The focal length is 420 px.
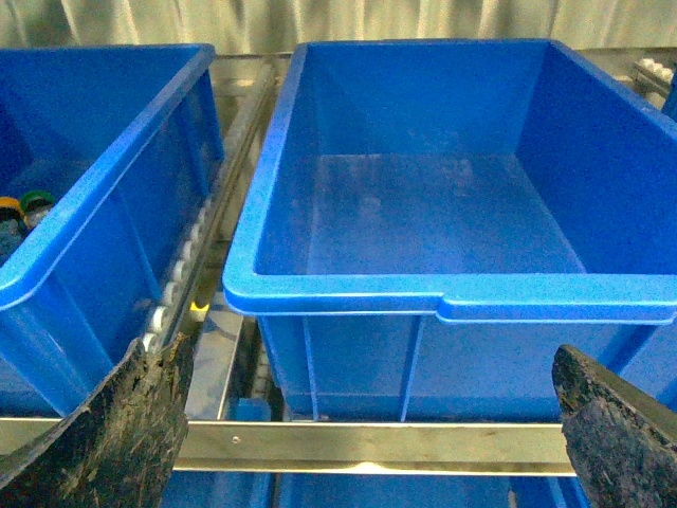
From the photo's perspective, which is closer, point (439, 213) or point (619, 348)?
point (619, 348)

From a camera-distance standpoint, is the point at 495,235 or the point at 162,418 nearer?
the point at 162,418

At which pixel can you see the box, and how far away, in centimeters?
(444, 302), 21.5 centimeters

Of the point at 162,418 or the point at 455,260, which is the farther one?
the point at 455,260

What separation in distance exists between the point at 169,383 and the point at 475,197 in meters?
0.571

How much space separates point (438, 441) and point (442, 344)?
10.9 centimetres

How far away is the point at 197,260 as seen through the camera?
1.634ft

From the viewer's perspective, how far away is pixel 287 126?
414mm

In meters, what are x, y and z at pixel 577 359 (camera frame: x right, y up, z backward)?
(0.053, -0.022, -0.092)

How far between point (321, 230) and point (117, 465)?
1.609 feet

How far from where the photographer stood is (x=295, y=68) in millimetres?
554

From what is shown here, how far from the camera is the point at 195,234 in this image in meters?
0.521

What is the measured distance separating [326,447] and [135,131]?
1.042 ft

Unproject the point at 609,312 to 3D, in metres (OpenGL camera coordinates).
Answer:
(0.140, -0.028, -0.215)

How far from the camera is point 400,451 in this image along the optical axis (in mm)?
335

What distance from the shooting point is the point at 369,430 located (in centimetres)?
31.8

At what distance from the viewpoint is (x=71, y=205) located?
28.6 centimetres

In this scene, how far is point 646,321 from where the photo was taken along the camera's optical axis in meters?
0.220
